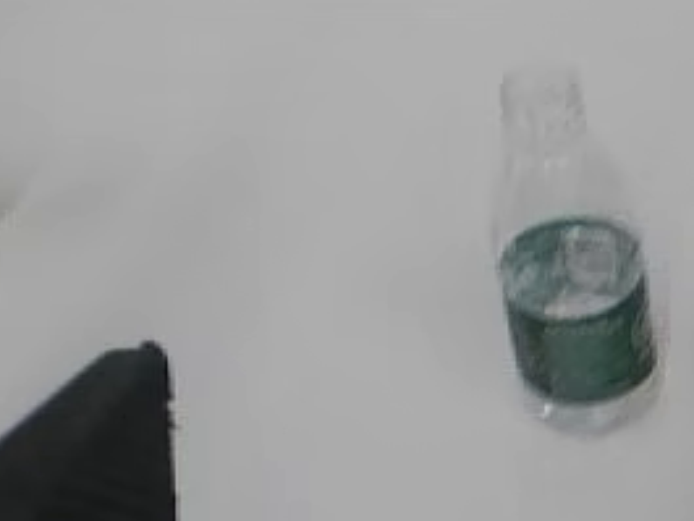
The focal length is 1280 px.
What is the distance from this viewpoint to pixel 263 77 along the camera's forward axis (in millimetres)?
767

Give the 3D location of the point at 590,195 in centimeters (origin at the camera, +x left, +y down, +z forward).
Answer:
(-9.0, -2.4, 47.3)

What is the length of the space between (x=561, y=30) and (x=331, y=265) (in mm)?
216

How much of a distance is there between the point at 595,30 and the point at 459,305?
0.222m

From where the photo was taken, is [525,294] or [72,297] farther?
[72,297]

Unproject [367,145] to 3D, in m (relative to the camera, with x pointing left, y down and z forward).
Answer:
(-0.011, -0.063, 0.707)

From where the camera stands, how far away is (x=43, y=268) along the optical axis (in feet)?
2.252

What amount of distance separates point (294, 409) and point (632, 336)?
6.39 inches

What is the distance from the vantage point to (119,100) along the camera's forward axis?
775mm

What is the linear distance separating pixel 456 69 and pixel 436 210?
11.7cm

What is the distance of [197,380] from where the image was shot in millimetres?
614

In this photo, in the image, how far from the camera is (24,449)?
0.103 m

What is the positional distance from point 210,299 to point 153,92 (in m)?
0.181

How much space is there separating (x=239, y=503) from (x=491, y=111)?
26.2cm

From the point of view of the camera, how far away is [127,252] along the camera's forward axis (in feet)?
2.239

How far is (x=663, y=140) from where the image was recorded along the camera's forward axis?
0.665 m

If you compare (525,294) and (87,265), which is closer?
(525,294)

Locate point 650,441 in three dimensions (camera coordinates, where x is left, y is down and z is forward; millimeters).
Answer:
(-127, 76, 539)

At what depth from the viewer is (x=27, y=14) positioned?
2.812ft

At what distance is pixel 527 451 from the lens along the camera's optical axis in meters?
0.549

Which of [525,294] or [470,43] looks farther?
[470,43]
